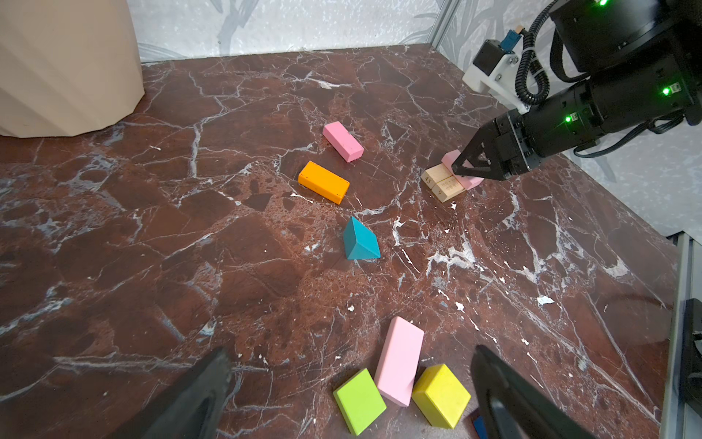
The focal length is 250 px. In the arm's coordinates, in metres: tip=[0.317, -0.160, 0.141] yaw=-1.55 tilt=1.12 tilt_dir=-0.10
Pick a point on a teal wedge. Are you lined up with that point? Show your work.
Teal wedge: pixel (360, 241)
Going straight down, the gripper lands at: (306, 390)
Offset right in the picture ≈ 0.039 m
Offset up in the picture ≈ 0.115 m
Picture right, in the arm's axes = (cos(yaw), sin(yaw)) = (cos(-1.55), sin(-1.55)) = (0.021, -1.000)
Picture up, in the arm's axes = (-sin(yaw), cos(yaw)) = (1.000, 0.021)
Move = offset right × picture right + offset up × picture up = 0.039 × (0.021, -1.000) + 0.115 × (1.000, 0.021) = (0.116, -0.037) m
Goal = tip + move = (0.317, -0.160) + (0.116, -0.037) = (0.433, -0.197) m
Length of the move = √(0.116² + (-0.037)²) = 0.122 m
Lined up (within 0.02 m)? 0.122 ≥ 0.02, so no
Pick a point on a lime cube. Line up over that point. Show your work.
Lime cube: pixel (359, 401)
Going straight down, the gripper lands at: (306, 390)
Offset right in the picture ≈ 0.040 m
Offset up in the picture ≈ -0.007 m
Picture right, in the arm's axes = (cos(yaw), sin(yaw)) = (cos(-1.55), sin(-1.55)) = (0.021, -1.000)
Picture up, in the arm's axes = (-sin(yaw), cos(yaw)) = (1.000, 0.021)
Move = offset right × picture right + offset up × picture up = 0.040 × (0.021, -1.000) + (-0.007) × (1.000, 0.021) = (-0.006, -0.040) m
Goal = tip + move = (0.317, -0.160) + (-0.006, -0.040) = (0.311, -0.200) m
Length of the move = √((-0.006)² + (-0.040)²) = 0.040 m
Lined up before moving (within 0.02 m)? 0.040 ≥ 0.02, so no
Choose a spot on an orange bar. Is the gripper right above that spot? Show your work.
Orange bar: pixel (324, 182)
Going straight down, the gripper lands at: (306, 390)
Offset right in the picture ≈ 0.000 m
Offset up in the picture ≈ 0.197 m
Picture right, in the arm's axes = (cos(yaw), sin(yaw)) = (cos(-1.55), sin(-1.55)) = (0.021, -1.000)
Picture up, in the arm's axes = (-sin(yaw), cos(yaw)) = (1.000, 0.021)
Move = offset right × picture right + offset up × picture up = 0.000 × (0.021, -1.000) + 0.197 × (1.000, 0.021) = (0.197, 0.004) m
Goal = tip + move = (0.317, -0.160) + (0.197, 0.004) = (0.514, -0.156) m
Length of the move = √(0.197² + 0.004²) = 0.197 m
Lined up (within 0.02 m)? 0.197 ≥ 0.02, so no
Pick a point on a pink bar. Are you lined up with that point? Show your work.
Pink bar: pixel (399, 361)
Going straight down, the gripper lands at: (306, 390)
Offset right in the picture ≈ 0.076 m
Offset up in the picture ≈ 0.019 m
Picture right, in the arm's axes = (cos(yaw), sin(yaw)) = (cos(-1.55), sin(-1.55)) = (0.021, -1.000)
Picture up, in the arm's axes = (-sin(yaw), cos(yaw)) = (1.000, 0.021)
Move = offset right × picture right + offset up × picture up = 0.076 × (0.021, -1.000) + 0.019 × (1.000, 0.021) = (0.021, -0.076) m
Goal = tip + move = (0.317, -0.160) + (0.021, -0.076) = (0.338, -0.236) m
Length of the move = √(0.021² + (-0.076)²) = 0.079 m
Lined up (within 0.02 m)? 0.079 ≥ 0.02, so no
